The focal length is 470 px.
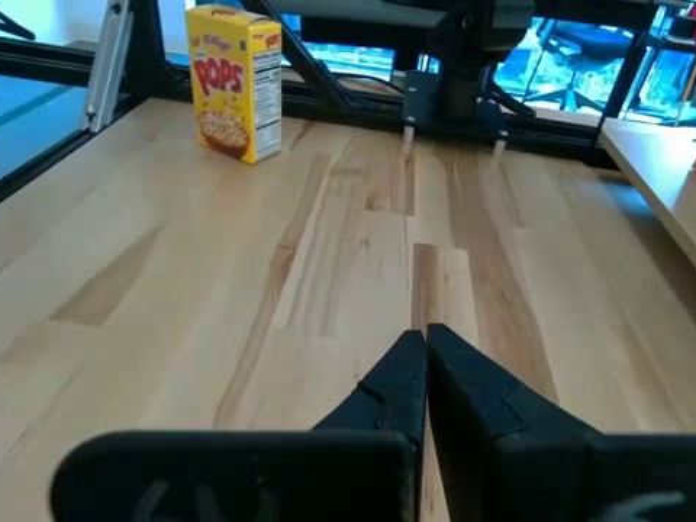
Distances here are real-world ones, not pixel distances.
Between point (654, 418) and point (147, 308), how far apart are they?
31.1 centimetres

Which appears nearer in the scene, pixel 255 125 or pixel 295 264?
pixel 295 264

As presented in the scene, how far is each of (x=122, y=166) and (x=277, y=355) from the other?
0.873 feet

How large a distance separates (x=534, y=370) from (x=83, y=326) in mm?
269

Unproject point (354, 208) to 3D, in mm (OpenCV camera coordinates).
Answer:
(6, -47, 415)

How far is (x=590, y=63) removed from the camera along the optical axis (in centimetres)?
287.7

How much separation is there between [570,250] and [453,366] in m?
0.36

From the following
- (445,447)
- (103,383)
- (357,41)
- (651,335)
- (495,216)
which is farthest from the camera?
(357,41)

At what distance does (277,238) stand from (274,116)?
5.82 inches

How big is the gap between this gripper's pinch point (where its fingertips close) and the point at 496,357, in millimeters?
199

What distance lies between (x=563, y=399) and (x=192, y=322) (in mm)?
226

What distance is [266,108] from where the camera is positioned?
43.7 centimetres

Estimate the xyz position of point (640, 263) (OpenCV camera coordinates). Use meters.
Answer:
(0.252, 0.002, 0.386)

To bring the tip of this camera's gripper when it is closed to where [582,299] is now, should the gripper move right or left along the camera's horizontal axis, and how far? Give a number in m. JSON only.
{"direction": "right", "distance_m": 0.158}

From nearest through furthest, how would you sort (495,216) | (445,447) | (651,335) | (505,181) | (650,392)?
(445,447) → (650,392) → (651,335) → (495,216) → (505,181)

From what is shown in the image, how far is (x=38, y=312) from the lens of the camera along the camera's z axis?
0.945ft

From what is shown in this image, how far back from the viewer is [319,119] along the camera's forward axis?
55.8 cm

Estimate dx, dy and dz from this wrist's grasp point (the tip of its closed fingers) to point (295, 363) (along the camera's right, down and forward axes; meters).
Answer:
(-0.048, 0.040, 0.165)

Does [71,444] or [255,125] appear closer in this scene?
[71,444]

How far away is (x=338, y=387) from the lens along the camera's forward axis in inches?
10.28

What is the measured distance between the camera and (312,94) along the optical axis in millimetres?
558

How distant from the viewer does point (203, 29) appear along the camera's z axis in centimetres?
40.9

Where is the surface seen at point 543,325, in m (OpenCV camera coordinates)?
(0.134, 0.044, 0.314)

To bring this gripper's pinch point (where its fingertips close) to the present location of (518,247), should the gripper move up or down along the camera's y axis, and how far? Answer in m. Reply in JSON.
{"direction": "up", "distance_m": 0.030}

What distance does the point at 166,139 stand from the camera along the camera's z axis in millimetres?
486

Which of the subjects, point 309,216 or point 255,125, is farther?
point 255,125

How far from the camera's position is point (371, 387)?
72mm
